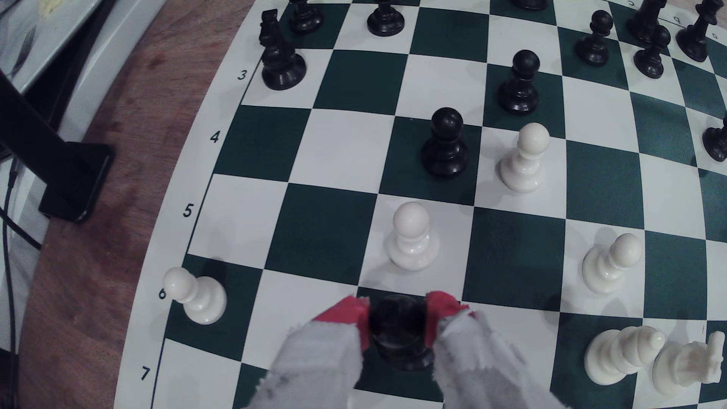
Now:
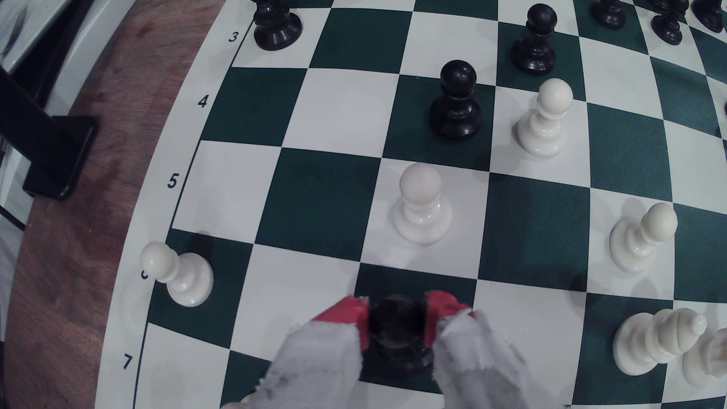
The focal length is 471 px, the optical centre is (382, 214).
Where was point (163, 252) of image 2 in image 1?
[183, 276]
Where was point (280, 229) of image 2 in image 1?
[287, 257]
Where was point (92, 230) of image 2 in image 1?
[110, 252]
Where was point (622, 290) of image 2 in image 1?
[593, 309]
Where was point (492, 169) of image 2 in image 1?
[476, 204]
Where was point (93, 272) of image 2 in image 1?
[112, 292]
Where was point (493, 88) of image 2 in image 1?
[480, 128]
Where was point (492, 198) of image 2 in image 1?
[475, 229]
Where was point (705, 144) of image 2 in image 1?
[680, 174]
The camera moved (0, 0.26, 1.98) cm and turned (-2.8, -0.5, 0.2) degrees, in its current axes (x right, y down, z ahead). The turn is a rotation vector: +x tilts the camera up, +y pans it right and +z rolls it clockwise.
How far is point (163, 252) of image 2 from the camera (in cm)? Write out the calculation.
Same point in image 1: (183, 276)
Lens distortion: too large to triangulate
Depth by eye: about 12.6 cm
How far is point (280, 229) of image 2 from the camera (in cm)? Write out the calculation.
Same point in image 1: (287, 257)
Lens distortion: small
With the camera's turn undone = (287, 257) rotated by (2.8, 0.5, -0.2) degrees = (292, 234)
Disparity in x = 292 - 280 = 12 px
Pixels from centre = 292 - 382 = -90 px
Depth = (focal length * move right - pixels from centre * move ahead) / disparity = (471 * 0 - (-90) * 1.98) / 12 = (0 - (-178.2)) / 12 = 178.2 / 12 = 14.8 cm
